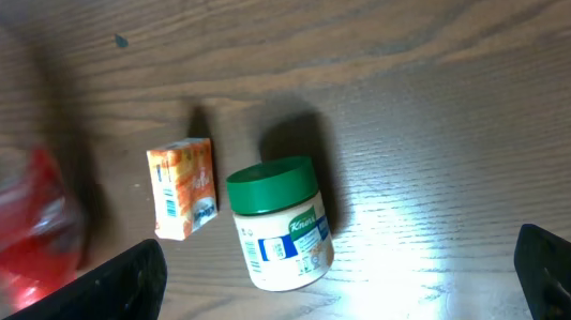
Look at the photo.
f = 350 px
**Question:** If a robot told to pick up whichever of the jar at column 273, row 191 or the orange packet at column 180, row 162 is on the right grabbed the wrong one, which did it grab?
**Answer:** the orange packet

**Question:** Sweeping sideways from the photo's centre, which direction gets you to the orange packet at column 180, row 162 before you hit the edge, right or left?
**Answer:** left

